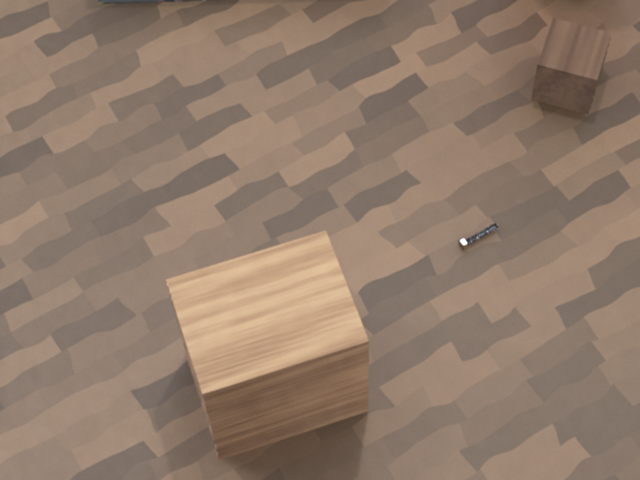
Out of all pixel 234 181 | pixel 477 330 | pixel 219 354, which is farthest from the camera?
pixel 234 181

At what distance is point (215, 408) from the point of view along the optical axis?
52.2 centimetres

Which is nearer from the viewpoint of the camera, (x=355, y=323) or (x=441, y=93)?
(x=355, y=323)

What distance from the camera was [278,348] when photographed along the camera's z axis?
51.5cm

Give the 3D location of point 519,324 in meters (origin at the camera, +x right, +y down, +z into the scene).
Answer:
(0.084, 0.036, 0.593)

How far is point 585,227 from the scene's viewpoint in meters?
0.615

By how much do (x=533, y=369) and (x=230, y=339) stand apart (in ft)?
0.457

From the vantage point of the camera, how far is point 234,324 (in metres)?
0.521

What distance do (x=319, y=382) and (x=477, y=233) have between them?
0.118 metres

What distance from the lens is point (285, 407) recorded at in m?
0.544

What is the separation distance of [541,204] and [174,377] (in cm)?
17.8

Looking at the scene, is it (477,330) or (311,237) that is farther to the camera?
(477,330)

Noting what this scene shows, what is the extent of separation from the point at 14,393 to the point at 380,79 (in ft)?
0.723

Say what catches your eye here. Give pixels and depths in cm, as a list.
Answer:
- block (570, 65): 62.4 cm

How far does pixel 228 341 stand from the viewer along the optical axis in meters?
0.517

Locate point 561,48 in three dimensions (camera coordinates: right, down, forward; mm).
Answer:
(108, -86, 628)

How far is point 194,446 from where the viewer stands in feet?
1.873

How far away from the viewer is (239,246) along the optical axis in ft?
2.018
